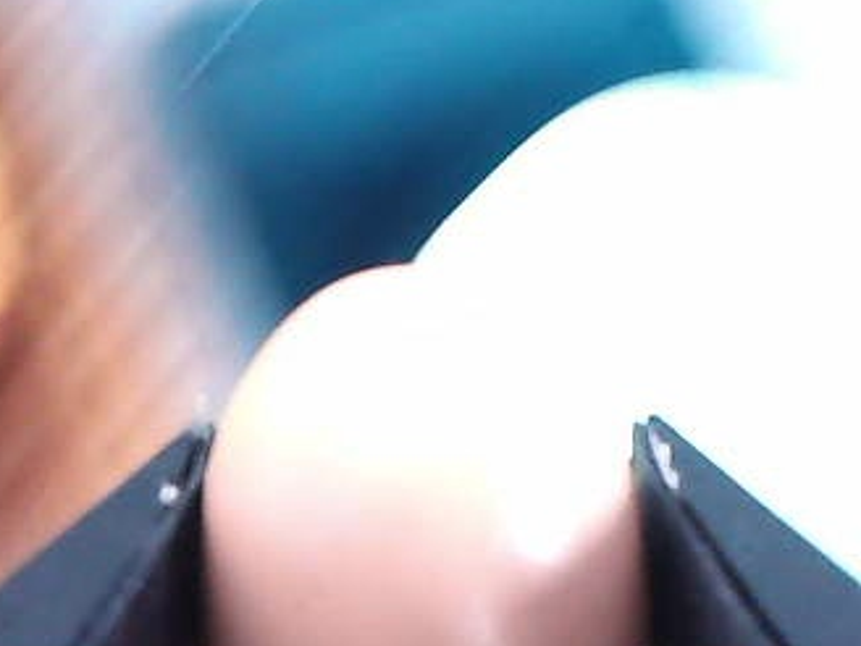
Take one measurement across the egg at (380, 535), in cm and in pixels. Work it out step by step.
Physical size: about 4.0 cm
Edge pixels: (206, 535), (639, 535)
Apparent size = 639 - 206 = 433 px
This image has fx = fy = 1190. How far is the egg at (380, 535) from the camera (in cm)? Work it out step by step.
Depth = focal length * physical size / apparent size = 1190 * 4.0 / 433 = 11.0 cm
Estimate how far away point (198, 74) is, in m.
0.33
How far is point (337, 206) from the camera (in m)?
0.33
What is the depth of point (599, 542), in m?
0.11
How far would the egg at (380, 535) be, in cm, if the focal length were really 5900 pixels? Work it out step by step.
Depth = focal length * physical size / apparent size = 5900 * 4.0 / 433 = 54.5 cm
